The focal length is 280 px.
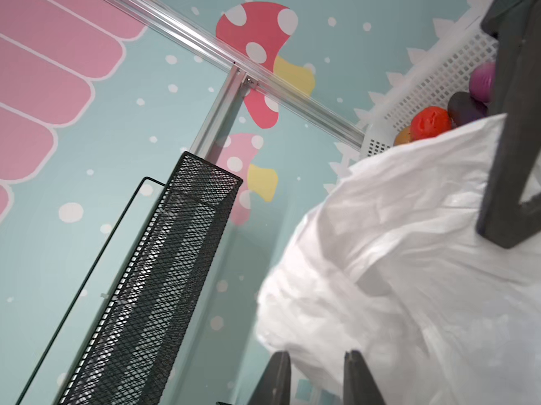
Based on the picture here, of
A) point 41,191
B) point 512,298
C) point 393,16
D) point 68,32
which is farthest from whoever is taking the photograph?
point 68,32

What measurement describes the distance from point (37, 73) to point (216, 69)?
0.305 metres

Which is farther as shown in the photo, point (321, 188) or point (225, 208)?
point (321, 188)

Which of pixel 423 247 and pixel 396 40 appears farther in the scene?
pixel 396 40

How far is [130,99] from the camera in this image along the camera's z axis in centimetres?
58.3

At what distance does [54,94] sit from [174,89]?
0.190 m

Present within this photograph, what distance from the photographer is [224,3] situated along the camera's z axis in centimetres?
55.9

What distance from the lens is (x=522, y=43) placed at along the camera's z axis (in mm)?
85

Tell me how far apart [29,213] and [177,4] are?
443mm

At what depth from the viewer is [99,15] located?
2.024 feet

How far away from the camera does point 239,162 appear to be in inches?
23.87

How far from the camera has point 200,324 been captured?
1.623 feet

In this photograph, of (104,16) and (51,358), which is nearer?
(51,358)

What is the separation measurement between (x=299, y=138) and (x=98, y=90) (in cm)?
39.8

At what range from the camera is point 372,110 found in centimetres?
62.6

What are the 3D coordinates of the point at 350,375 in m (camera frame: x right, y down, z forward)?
(0.023, 0.046, 0.074)

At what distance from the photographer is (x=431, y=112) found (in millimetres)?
482

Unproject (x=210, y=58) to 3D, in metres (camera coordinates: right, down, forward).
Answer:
(-0.125, -0.295, 0.647)

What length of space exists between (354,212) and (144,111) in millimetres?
576

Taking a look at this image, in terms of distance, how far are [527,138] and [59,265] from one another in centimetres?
56.9

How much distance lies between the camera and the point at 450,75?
1.545ft

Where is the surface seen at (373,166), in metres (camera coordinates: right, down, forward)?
(0.038, -0.012, 0.097)

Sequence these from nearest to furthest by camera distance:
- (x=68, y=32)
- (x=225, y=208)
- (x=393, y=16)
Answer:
(x=225, y=208) < (x=393, y=16) < (x=68, y=32)
